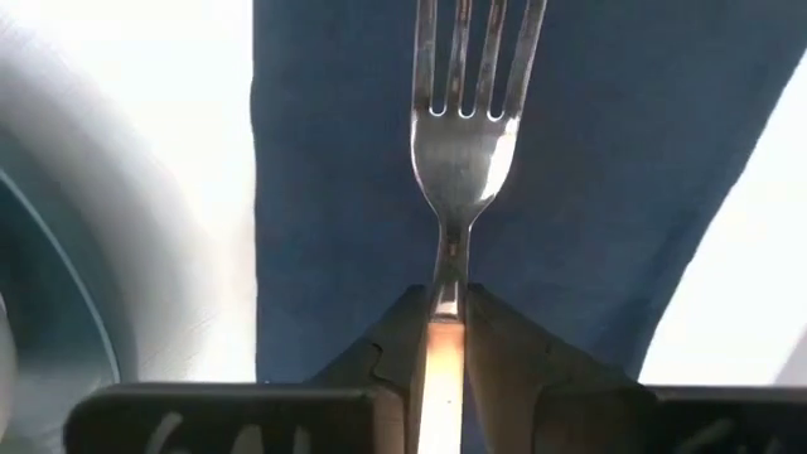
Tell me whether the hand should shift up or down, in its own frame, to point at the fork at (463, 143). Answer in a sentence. For pointing at the fork at (463, 143), the required vertical shift in the end effector's frame is up.
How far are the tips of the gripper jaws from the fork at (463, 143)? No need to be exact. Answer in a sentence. Measured from the fingertips, the fork at (463, 143) is 4 cm away.
